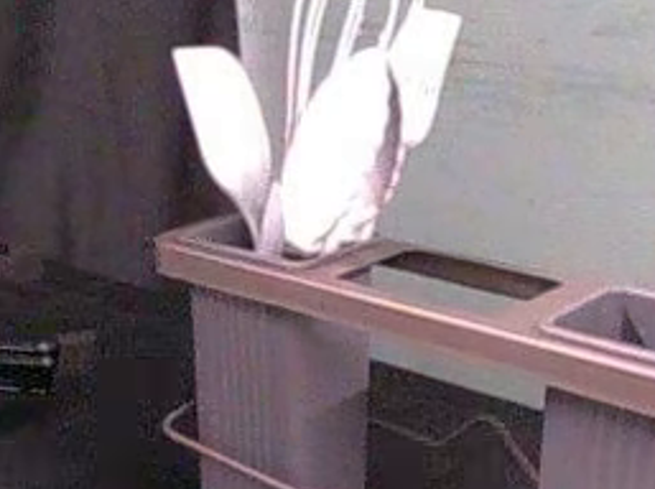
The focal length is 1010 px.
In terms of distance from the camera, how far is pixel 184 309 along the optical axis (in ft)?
2.45

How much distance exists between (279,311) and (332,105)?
7.8cm

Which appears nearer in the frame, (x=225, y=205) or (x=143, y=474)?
(x=143, y=474)

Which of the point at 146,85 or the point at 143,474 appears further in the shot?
the point at 146,85

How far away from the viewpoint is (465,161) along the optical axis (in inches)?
37.39

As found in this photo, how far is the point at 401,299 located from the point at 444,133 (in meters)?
0.65

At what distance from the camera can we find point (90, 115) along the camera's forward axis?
3.274ft

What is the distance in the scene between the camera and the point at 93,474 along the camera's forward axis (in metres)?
0.52

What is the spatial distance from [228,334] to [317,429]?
0.161 feet

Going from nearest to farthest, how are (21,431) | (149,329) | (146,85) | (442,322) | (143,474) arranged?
(442,322) → (143,474) → (21,431) → (149,329) → (146,85)

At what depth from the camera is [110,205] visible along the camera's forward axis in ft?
3.37

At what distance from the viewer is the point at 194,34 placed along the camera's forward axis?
0.98m

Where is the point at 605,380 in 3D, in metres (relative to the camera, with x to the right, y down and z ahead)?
(0.074, 0.037, 0.278)

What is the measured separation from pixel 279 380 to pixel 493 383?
64.9 centimetres

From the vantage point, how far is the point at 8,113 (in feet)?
3.15

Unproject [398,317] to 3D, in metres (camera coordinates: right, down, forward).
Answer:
(0.022, 0.023, 0.318)

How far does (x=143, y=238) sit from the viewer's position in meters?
1.04

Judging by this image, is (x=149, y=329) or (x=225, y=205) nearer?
(x=149, y=329)

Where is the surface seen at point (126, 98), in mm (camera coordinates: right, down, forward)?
(-203, -147, 1000)

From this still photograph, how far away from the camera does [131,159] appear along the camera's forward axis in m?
1.02

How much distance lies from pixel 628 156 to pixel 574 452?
59.6 centimetres

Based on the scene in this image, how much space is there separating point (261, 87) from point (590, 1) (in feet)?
1.21

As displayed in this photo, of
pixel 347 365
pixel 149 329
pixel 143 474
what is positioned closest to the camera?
pixel 347 365
